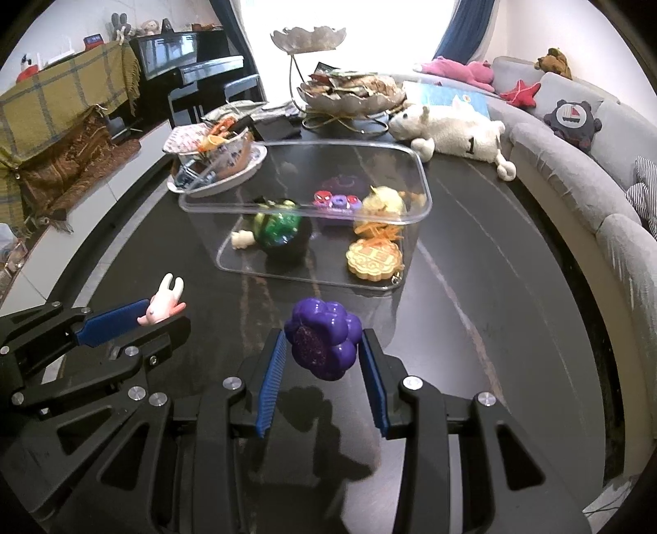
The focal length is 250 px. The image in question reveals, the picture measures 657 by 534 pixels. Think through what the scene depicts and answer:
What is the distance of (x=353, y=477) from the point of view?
5.34 inches

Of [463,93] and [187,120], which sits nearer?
[463,93]

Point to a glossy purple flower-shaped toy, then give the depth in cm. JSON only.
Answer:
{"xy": [325, 337], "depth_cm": 10.1}

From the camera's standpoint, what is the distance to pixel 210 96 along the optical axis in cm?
159.8

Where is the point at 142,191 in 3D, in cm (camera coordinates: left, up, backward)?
(113.9, 48.6, -125.5)

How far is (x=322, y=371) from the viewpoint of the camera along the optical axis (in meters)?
0.106

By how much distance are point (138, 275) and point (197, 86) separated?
212.9 centimetres

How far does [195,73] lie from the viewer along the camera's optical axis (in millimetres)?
1162

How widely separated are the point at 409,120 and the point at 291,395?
0.523 m

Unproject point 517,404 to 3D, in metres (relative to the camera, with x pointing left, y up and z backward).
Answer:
(-0.174, -0.122, -0.148)

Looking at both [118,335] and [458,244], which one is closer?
[118,335]

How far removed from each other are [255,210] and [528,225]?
0.401 metres

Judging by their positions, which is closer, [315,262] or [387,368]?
[387,368]

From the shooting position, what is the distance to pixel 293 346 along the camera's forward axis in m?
0.115

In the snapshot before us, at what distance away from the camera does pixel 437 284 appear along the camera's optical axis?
0.245 m

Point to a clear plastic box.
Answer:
(230, 247)

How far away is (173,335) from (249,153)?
0.266m

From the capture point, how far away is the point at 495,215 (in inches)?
12.50

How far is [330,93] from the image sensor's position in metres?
0.495
